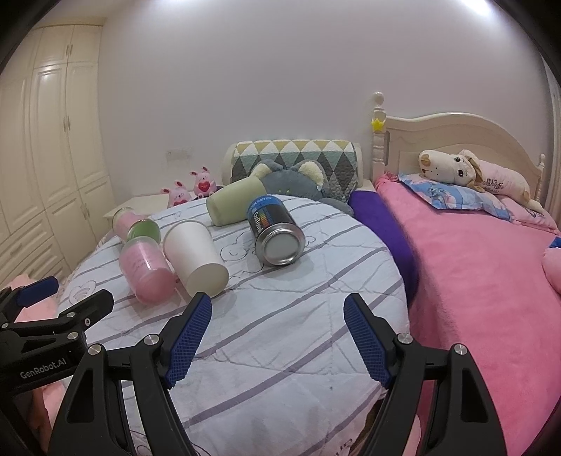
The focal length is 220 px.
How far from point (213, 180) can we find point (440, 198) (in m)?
1.06

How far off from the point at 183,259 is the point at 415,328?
597 mm

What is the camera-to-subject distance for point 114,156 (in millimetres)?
1435

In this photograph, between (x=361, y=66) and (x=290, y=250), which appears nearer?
(x=290, y=250)

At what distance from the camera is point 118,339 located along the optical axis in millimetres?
173

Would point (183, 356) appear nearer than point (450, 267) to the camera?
Yes

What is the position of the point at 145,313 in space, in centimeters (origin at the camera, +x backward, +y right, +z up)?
(-21.2, -15.5, -8.7)

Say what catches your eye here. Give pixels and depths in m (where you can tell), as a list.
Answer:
- white paper cup (194, 254): 0.224 m
- green cup (235, 203): 0.384 m
- blue-black can (275, 233): 0.260 m
- pink bed (491, 280)
- pink jar (145, 268): 0.208 m
- green lid (135, 224): 0.291 m

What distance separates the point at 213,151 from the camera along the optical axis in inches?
50.52

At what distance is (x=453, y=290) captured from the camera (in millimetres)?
389

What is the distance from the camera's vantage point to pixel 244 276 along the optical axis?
267 mm

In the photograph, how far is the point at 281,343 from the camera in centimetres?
17.9

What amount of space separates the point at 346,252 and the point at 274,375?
19.8 cm

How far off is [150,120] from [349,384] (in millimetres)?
1775

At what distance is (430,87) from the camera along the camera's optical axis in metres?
0.78

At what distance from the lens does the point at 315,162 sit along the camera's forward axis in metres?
0.98

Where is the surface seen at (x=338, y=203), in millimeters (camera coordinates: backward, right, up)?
(-884, 262, 156)

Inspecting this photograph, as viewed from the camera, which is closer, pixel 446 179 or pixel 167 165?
pixel 446 179
